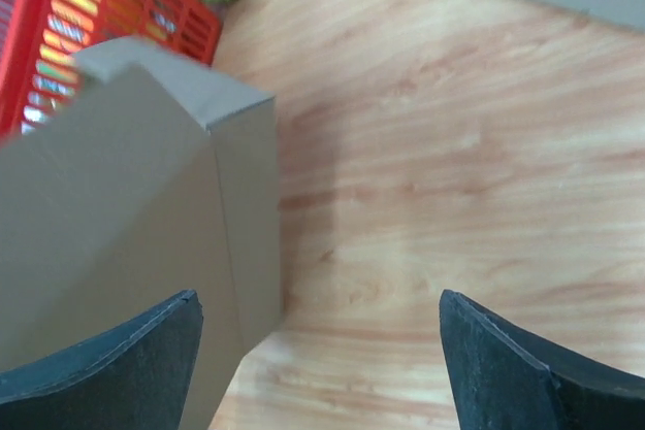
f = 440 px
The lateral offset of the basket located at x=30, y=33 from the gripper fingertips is 27.1 centimeters to the left.
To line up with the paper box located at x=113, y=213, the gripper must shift left.
